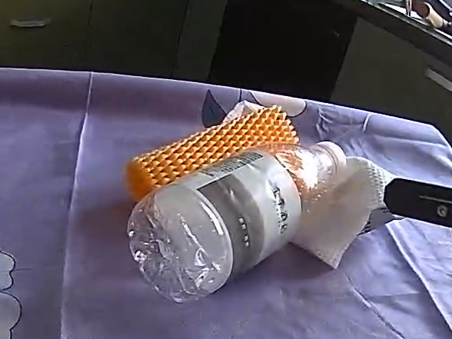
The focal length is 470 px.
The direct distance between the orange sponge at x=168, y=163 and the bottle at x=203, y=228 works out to 8.5 centimetres.
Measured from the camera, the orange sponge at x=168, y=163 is 31.6 centimetres away.
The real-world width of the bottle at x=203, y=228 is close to 6.2 centimetres.
